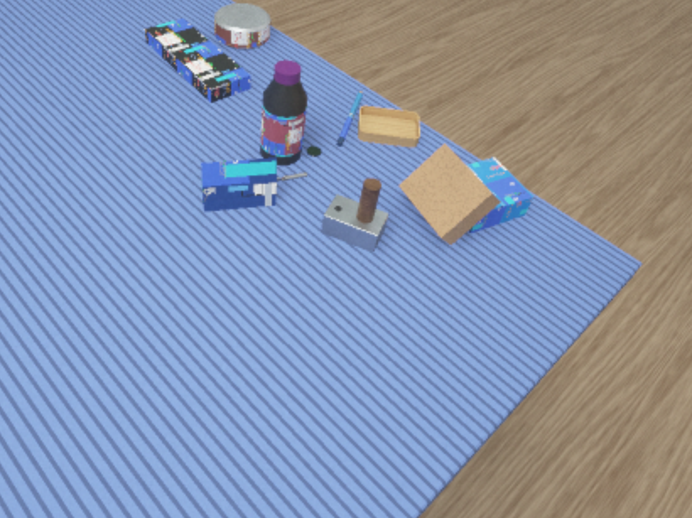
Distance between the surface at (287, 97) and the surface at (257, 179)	99 mm
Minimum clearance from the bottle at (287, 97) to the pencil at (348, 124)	47 mm
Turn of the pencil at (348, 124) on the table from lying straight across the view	76°
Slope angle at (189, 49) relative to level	0°
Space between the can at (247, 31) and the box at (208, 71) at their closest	28 mm
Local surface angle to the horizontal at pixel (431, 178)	45°
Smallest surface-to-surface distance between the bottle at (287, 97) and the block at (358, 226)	91 mm
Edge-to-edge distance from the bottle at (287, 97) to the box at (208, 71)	104 mm
